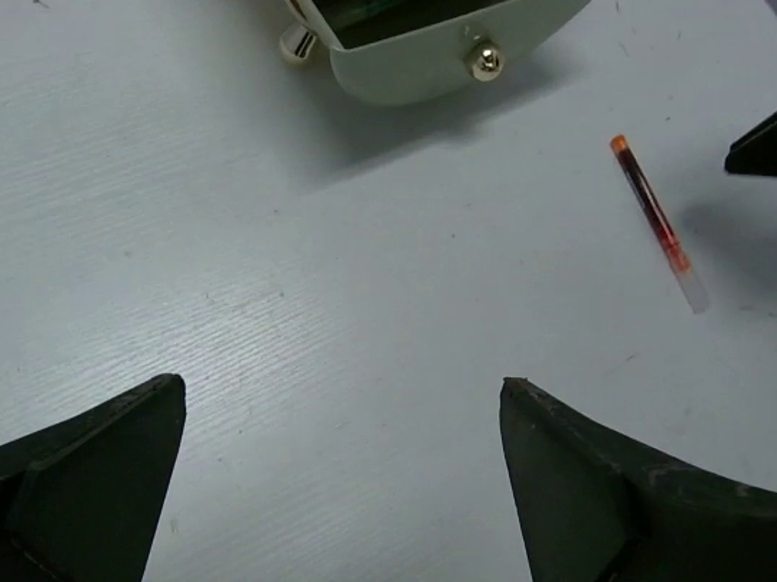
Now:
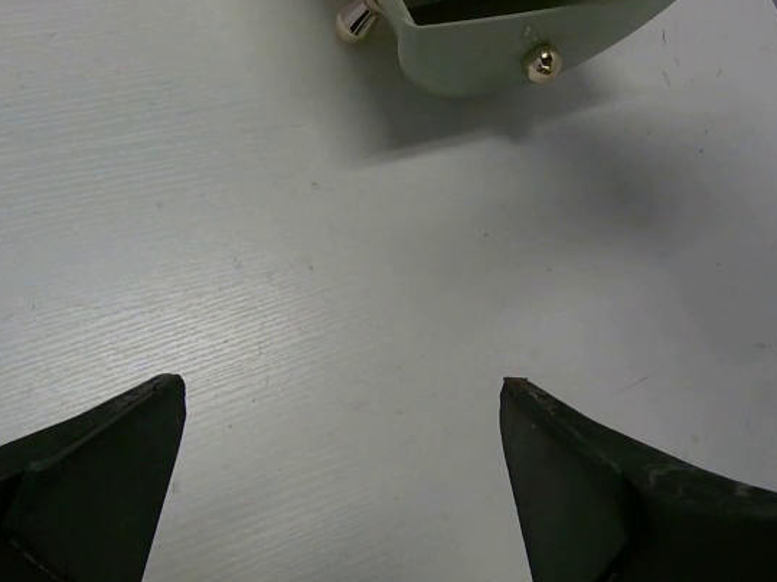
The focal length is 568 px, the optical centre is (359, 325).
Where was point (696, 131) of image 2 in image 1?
[661, 99]
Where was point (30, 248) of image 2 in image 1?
[9, 313]
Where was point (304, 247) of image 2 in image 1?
[273, 274]
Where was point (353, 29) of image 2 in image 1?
[298, 52]
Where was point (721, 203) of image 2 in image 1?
[693, 169]
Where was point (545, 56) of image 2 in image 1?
[487, 54]
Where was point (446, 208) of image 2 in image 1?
[410, 215]
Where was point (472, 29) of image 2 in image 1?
[404, 43]
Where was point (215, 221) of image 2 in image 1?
[183, 261]
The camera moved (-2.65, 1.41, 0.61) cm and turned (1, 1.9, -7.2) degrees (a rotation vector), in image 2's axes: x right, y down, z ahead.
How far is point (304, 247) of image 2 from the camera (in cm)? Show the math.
Match in image 1: (273, 274)
Lens distortion: small
Corrected for the turn = (273, 274) rotated by (-1, -1.9, 7.2) degrees = (260, 272)
Disparity in x = 260 - 304 = -44 px
Pixels from centre = 260 - 359 = -99 px
Depth = (focal length * move right - pixels from centre * move ahead) / disparity = (568 * (-2.65) - (-99) * 0.61) / (-44) = (-1505.2 - (-60.39)) / (-44) = -1444.81 / (-44) = 32.8 cm
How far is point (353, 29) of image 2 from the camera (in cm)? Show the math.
Match in image 1: (298, 52)
Lens distortion: small
Corrected for the turn = (298, 52) rotated by (-1, -1.9, 7.2) degrees = (313, 57)
Disparity in x = 313 - 353 = -40 px
Pixels from centre = 313 - 359 = -46 px
Depth = (focal length * move right - pixels from centre * move ahead) / disparity = (568 * (-2.65) - (-46) * 0.61) / (-40) = (-1505.2 - (-28.06)) / (-40) = -1477.14 / (-40) = 36.9 cm
